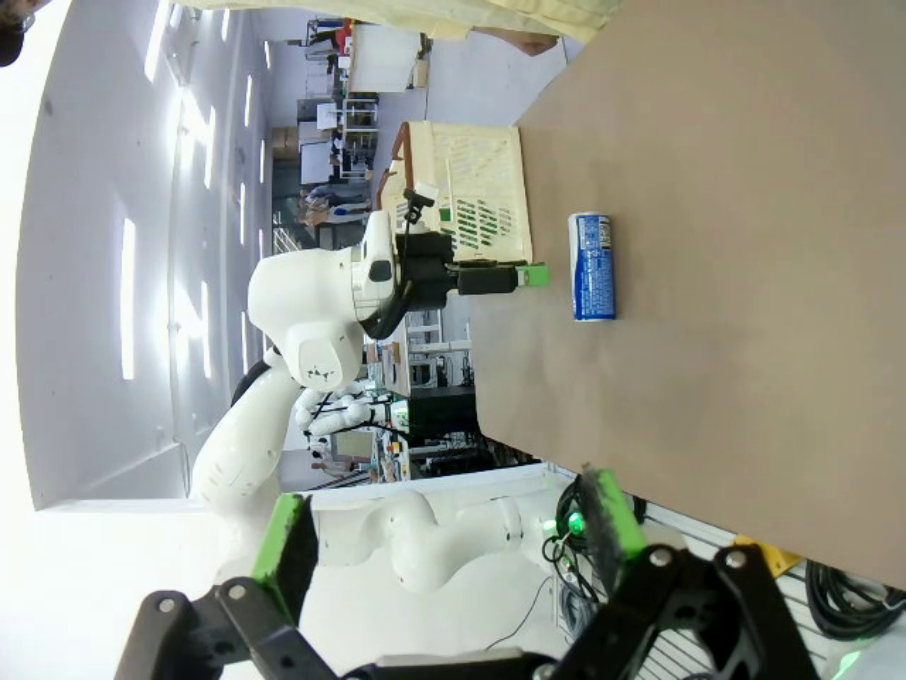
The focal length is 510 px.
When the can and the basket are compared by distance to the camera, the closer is the can.
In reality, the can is 51 mm wide.
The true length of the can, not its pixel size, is 131 mm.
